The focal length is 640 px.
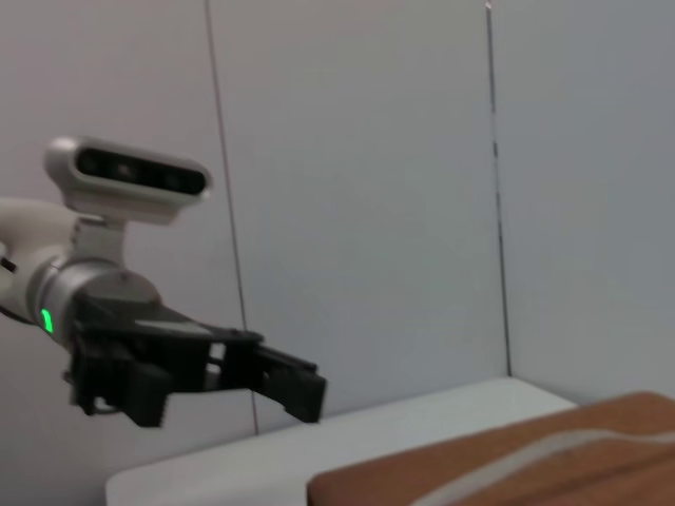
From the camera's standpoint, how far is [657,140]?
2.403 ft

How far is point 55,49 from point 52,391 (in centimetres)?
41.7

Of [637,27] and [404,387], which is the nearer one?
[637,27]

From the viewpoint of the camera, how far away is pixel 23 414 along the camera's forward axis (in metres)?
0.794

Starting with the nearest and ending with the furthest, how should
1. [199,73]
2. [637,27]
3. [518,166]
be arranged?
[637,27] < [199,73] < [518,166]

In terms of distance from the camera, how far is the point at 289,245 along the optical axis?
2.998 feet

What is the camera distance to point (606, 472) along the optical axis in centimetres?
41.6

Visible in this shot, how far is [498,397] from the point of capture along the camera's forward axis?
0.969m

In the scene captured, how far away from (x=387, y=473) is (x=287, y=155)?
54.4cm

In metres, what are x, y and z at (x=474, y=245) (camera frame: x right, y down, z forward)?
(0.206, -0.015, 1.019)

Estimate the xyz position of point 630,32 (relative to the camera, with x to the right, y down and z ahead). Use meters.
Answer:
(0.329, -0.256, 0.742)

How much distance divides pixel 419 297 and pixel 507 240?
0.168 m

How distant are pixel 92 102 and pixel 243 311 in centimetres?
33.1

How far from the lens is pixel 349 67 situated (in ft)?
2.967

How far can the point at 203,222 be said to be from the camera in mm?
856

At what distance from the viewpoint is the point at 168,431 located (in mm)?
864

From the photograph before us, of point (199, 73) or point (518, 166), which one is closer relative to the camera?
point (199, 73)

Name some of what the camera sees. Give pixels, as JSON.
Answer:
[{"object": "box", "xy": [506, 465]}]
